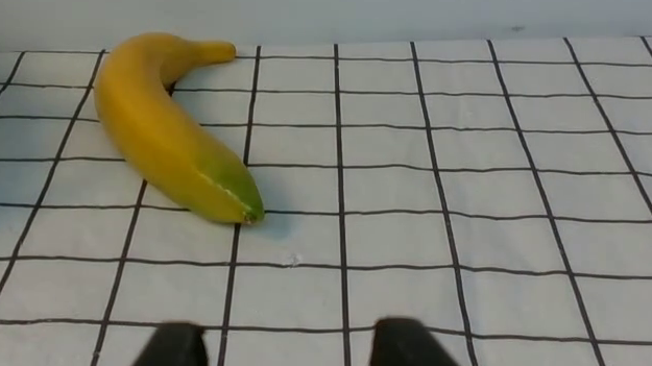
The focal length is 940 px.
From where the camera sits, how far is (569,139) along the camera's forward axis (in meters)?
0.496

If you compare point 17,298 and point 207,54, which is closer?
point 17,298

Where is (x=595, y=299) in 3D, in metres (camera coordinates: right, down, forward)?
(0.108, 0.047, 0.392)

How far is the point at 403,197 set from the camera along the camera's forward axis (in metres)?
0.449

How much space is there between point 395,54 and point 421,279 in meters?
0.211

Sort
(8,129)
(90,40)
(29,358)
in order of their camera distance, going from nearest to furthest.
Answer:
(29,358) < (8,129) < (90,40)

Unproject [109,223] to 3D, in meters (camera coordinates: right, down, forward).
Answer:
(-0.099, 0.019, 0.428)

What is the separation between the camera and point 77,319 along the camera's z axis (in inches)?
14.76

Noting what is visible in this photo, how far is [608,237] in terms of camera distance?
0.428 metres

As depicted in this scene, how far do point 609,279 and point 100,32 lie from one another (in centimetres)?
33.3

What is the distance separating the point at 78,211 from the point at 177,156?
57mm

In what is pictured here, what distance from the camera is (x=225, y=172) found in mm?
416

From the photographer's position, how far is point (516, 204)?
0.446 m

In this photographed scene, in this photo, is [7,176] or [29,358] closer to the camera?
[29,358]

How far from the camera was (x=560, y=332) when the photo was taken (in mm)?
376

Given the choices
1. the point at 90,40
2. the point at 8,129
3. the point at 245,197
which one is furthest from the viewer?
the point at 90,40

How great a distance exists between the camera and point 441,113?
1.692 ft

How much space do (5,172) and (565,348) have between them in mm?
274

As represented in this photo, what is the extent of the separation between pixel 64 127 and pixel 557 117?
0.865ft

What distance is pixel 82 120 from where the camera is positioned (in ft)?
1.650

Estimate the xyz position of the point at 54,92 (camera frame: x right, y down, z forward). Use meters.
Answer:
(-0.155, -0.052, 0.530)

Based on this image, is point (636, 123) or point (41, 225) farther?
point (636, 123)

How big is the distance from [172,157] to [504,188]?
0.158 m
